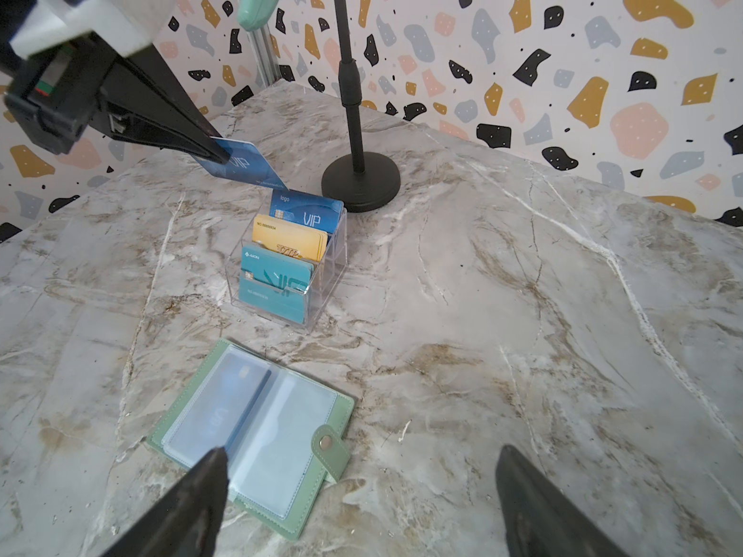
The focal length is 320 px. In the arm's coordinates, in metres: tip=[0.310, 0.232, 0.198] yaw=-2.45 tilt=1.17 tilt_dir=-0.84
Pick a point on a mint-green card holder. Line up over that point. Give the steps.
Mint-green card holder: pixel (327, 449)
Going straight down, the gripper lands at: (385, 525)
Gap right in the image ≈ -0.039 m
Gap up in the image ≈ 0.042 m
Image right, in the arm's axes = (cos(yaw), sin(yaw)) = (cos(-2.45), sin(-2.45)) = (-0.770, -0.638)
Image up, in the arm's axes = (-sin(yaw), cos(yaw)) = (0.638, -0.770)
Move = gap right × image right + gap up × image up = -0.039 × (-0.770, -0.638) + 0.042 × (0.638, -0.770) = (0.057, -0.007) m
New position = tip + move = (0.310, 0.232) + (0.057, -0.007) = (0.367, 0.225) m
Distance to move = √(0.057² + (-0.007)²) = 0.057 m
Lined up before moving (within 0.02 m)? 0.057 ≥ 0.02, so no
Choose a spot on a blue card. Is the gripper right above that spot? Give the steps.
Blue card: pixel (247, 167)
Going straight down, the gripper lands at: (385, 525)
Gap right in the image ≈ -0.089 m
Gap up in the image ≈ 0.202 m
Image right, in the arm's axes = (cos(yaw), sin(yaw)) = (cos(-2.45), sin(-2.45)) = (-0.770, -0.638)
Image up, in the arm's axes = (-sin(yaw), cos(yaw)) = (0.638, -0.770)
Move = gap right × image right + gap up × image up = -0.089 × (-0.770, -0.638) + 0.202 × (0.638, -0.770) = (0.197, -0.099) m
New position = tip + move = (0.310, 0.232) + (0.197, -0.099) = (0.507, 0.133) m
Distance to move = √(0.197² + (-0.099)²) = 0.220 m
Lined up (within 0.02 m)? 0.220 ≥ 0.02, so no
